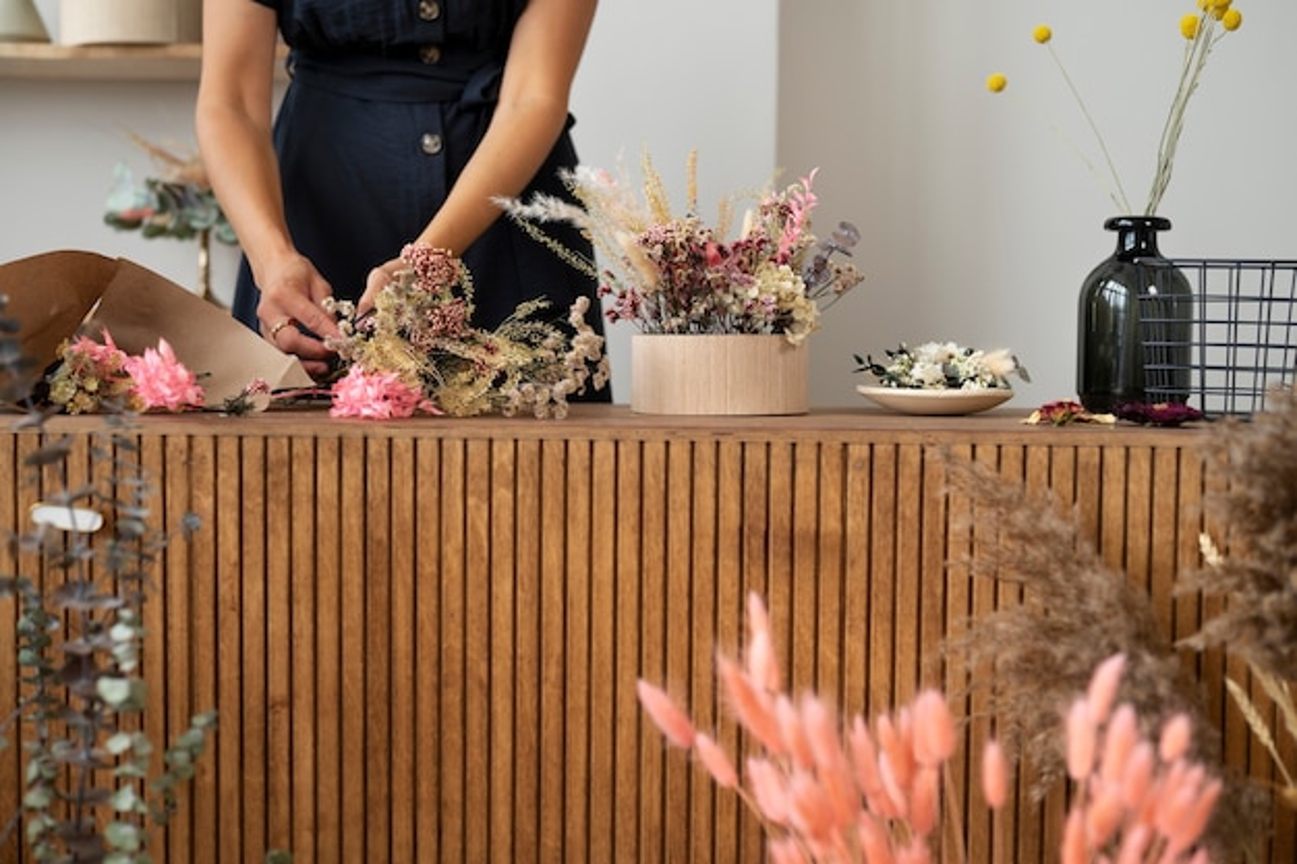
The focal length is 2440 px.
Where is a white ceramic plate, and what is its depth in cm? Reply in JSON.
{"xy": [935, 398], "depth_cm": 227.0}
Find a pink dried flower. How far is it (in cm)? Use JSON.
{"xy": [376, 396], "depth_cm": 213.2}
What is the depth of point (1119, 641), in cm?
182.9
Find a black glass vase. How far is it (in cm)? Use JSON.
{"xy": [1134, 322], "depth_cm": 226.4}
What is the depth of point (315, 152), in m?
2.72
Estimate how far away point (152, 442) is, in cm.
206.9
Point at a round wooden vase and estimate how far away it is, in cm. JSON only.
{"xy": [717, 376], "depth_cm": 223.0}
